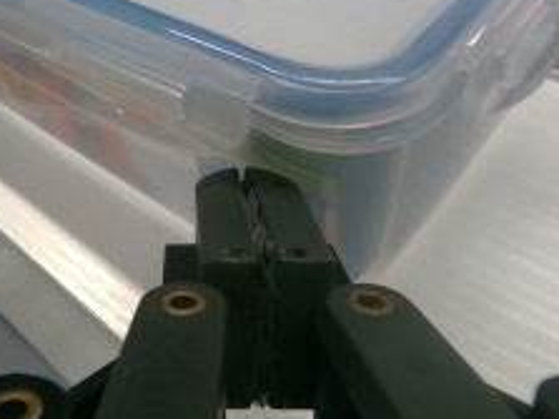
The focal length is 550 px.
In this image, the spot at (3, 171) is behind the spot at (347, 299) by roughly 96 mm.
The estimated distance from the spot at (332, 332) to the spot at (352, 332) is 4 mm.
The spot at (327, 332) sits 70 mm from the camera.
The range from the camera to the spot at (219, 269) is 78 mm.
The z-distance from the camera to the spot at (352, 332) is 66 mm.
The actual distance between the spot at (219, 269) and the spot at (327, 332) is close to 18 mm.
